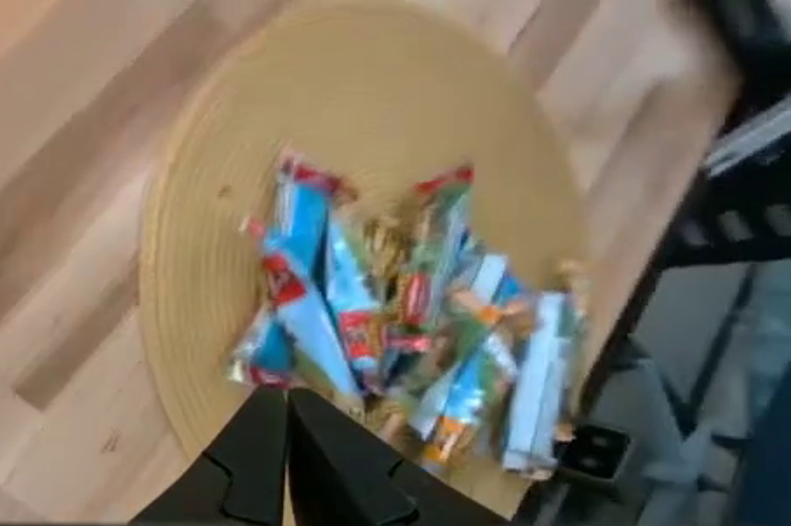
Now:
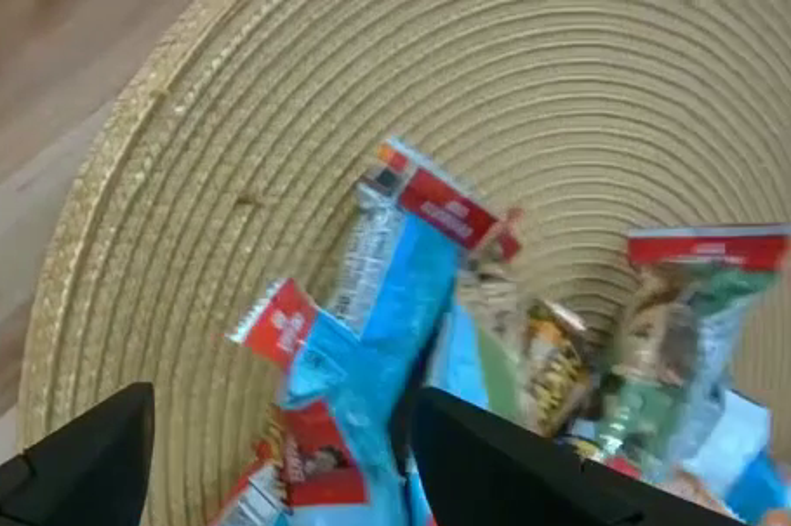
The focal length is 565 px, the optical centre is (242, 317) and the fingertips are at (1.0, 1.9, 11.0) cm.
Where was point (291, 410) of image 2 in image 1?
[266, 257]
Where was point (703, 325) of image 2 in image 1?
[447, 210]
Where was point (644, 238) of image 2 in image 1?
[421, 180]
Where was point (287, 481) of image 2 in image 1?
[272, 297]
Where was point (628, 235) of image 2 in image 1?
[409, 180]
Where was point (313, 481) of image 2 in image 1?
[283, 291]
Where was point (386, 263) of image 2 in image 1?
[294, 205]
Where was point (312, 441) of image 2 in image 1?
[278, 269]
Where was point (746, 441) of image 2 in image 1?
[496, 270]
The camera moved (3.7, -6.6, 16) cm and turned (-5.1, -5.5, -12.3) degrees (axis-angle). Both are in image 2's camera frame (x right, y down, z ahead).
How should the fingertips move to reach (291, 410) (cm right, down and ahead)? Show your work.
Match in image 1: (266, 257)
Lens distortion: small
Without the rotation = (266, 257) rotated by (5.1, 5.5, 12.3) degrees = (339, 218)
Disparity in y = 218 − 410 = -192 px
Pixels from centre = 218 − 317 = -99 px
Depth = (focal length × move down − pixels from centre × move ahead) / disparity = (565 × (-6.6) − (-99) × 16) / (-192) = (-3729 − (-1584)) / (-192) = -2145 / (-192) = 11.2 cm
Right of the camera = (x − centre x) × depth / focal length = (291 − 242) × 11.2 / 565 = 1.0 cm
Down from the camera = (y − centre y) × depth / focal length = (410 − 317) × 11.2 / 565 = 1.8 cm
From the fingertips = (right, down, depth) − fingertips = (1.0, 1.8, 11.2) − (1.0, 1.9, 11.0) = (0.0, -0.1, 0.2) cm
Would the fingertips close on that exact spot? yes
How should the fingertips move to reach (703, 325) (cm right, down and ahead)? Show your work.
Match in image 1: (447, 210)
Lens distortion: small
Without the rotation = (447, 210) rotated by (5.1, 5.5, 12.3) degrees = (540, 207)
Disparity in x = 540 − 703 = -163 px
Pixels from centre = 540 − 242 = 298 px
Depth = (focal length × move right − pixels from centre × move ahead) / disparity = (565 × 3.7 − 298 × 16) / (-163) = (2090.5 − 4768) / (-163) = -2677.5 / (-163) = 16.4 cm
Right of the camera ≈ 13.6 cm
Down from the camera ≈ 0.2 cm
From the fingertips = (right, down, depth) − fingertips = (13.6, 0.2, 16.4) − (1.0, 1.9, 11.0) = (12.6, -1.7, 5.4) cm
Would the fingertips close on that exact spot? no
